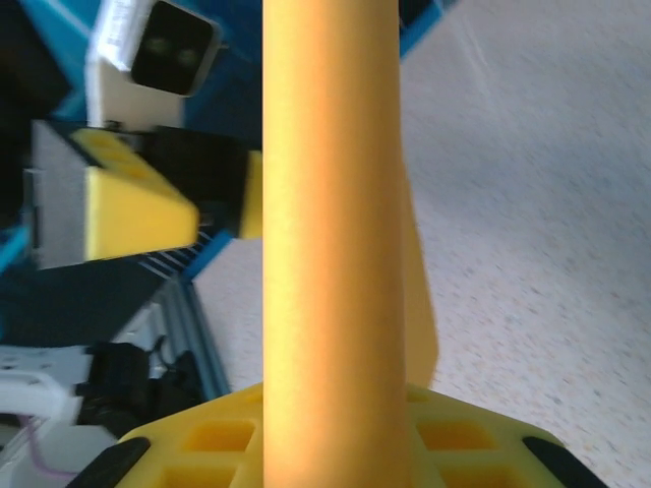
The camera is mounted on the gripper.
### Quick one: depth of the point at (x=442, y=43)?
63.6cm.

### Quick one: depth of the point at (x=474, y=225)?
41.3cm.

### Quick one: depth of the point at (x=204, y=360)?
55.4cm.

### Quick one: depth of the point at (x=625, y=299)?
29.7cm.

